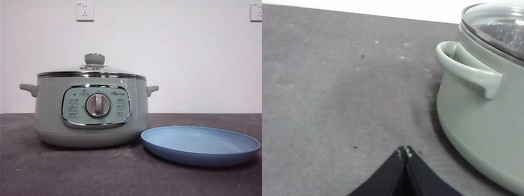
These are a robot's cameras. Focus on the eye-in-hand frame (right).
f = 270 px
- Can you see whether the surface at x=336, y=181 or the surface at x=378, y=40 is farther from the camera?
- I'd go with the surface at x=378, y=40.
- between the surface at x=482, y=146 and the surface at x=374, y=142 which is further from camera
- That's the surface at x=374, y=142.
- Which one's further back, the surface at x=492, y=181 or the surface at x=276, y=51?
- I think the surface at x=276, y=51.
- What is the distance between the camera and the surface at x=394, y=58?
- 52.7cm.
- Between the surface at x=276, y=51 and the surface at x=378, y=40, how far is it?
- roughly 20.9cm
